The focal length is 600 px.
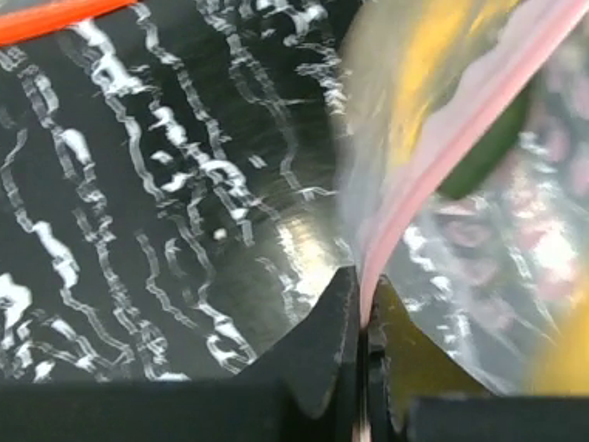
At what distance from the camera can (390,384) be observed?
8.0 cm

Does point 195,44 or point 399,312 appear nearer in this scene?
point 399,312

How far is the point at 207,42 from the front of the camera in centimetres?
42.0

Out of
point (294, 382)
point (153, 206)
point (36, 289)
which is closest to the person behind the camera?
point (294, 382)

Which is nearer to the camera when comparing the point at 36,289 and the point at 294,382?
the point at 294,382

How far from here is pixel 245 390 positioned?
0.036 m

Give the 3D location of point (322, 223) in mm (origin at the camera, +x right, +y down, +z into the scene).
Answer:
(20, 2, 426)

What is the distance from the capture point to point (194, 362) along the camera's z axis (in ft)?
1.529

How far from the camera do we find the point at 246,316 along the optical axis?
0.451 meters

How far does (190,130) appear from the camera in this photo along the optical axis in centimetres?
43.4

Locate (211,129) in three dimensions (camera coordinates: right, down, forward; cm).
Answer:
(-5.7, -6.4, 43.1)

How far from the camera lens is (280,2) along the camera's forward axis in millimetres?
405

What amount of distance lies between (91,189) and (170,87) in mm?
96

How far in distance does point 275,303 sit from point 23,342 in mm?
201

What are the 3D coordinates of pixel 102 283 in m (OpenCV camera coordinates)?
(-0.140, 0.046, 0.470)

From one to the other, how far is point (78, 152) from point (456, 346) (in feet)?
0.996

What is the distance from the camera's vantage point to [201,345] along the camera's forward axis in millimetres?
462

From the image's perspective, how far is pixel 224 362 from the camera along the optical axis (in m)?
0.461

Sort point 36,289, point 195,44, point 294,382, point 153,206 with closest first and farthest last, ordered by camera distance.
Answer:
point 294,382
point 195,44
point 153,206
point 36,289

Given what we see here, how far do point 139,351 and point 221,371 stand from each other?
2.53 inches

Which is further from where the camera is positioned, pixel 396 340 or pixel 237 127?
pixel 237 127

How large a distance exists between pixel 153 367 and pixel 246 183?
160 mm

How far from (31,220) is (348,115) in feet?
0.816
